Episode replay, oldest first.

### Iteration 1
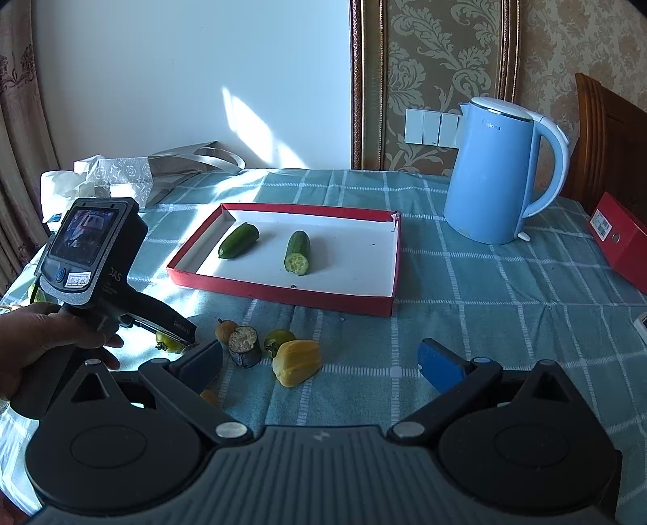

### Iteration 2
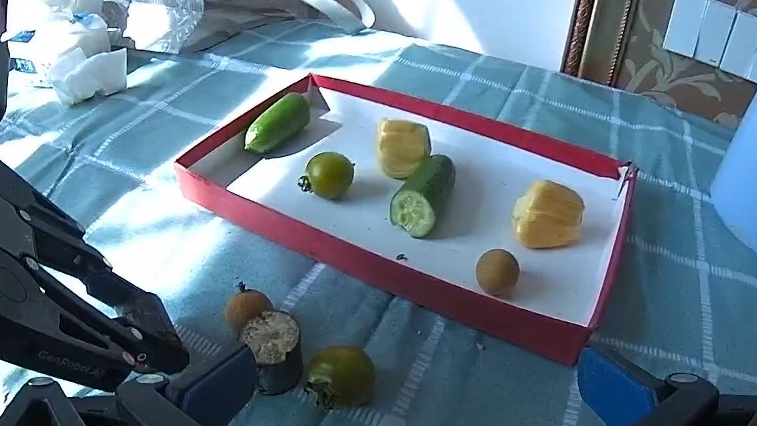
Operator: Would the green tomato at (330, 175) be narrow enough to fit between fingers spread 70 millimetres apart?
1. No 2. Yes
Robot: 2.
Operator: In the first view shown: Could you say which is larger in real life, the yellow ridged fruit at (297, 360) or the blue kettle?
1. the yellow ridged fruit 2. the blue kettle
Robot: 2.
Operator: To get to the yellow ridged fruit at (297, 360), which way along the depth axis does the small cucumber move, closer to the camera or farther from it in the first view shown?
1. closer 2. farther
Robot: 1.
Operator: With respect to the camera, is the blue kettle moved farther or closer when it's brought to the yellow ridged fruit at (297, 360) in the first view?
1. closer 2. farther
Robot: 1.
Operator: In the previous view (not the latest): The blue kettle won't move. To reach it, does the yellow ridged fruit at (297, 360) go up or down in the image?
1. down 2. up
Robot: 2.
